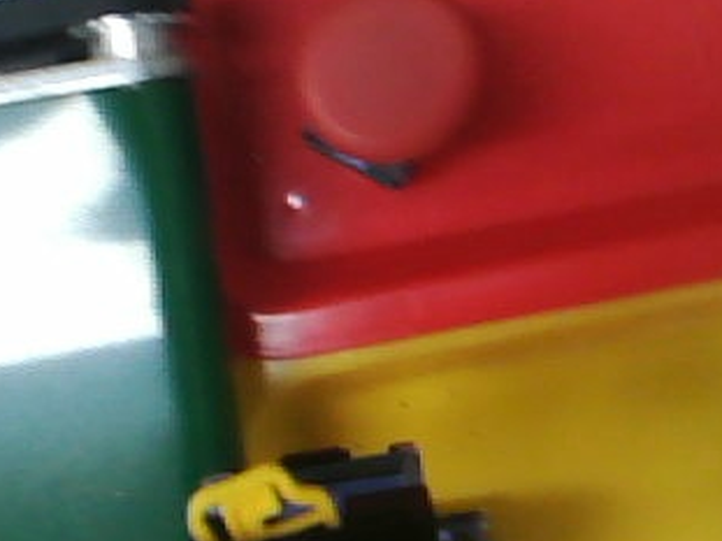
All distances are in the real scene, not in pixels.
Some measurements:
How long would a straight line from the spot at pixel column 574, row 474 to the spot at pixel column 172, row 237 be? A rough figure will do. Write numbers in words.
One hundred thirty-one millimetres
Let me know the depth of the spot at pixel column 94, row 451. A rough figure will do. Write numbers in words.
Two hundred forty-two millimetres
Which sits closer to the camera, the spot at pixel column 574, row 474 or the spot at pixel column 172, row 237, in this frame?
The spot at pixel column 172, row 237
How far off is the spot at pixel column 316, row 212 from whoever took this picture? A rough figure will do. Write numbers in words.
Three hundred two millimetres
